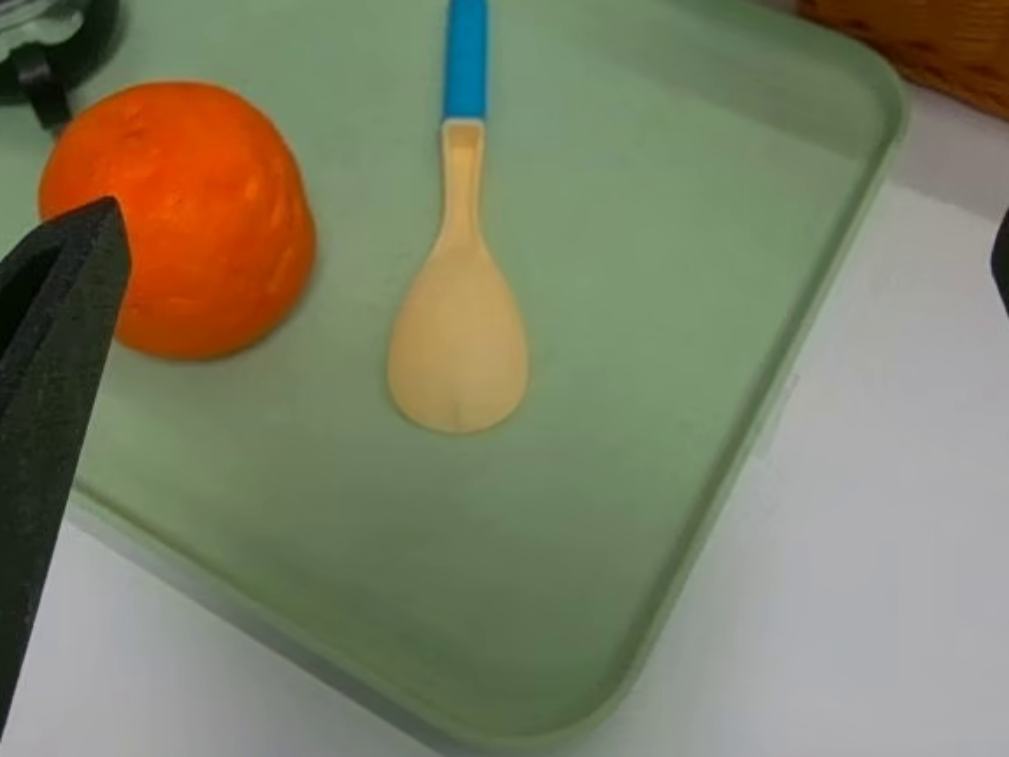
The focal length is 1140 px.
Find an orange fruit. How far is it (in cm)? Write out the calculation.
Location: (174, 149)
Edges: (111, 96), (262, 336)
Apparent span = √((262 - 111)² + (336 - 96)²) = 284 px
Physical span ≈ 7.6 cm
Distance from the camera = focal length × physical span / apparent span = 1140 × 7.6 / 284 = 30.5 cm
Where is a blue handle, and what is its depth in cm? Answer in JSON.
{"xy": [470, 6], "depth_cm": 41.1}
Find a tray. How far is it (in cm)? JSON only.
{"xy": [461, 566], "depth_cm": 30.5}
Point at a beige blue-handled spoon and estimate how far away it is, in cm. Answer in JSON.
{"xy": [461, 339], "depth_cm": 33.1}
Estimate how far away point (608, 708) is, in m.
0.276
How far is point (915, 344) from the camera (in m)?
0.340
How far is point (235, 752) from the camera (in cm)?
28.1
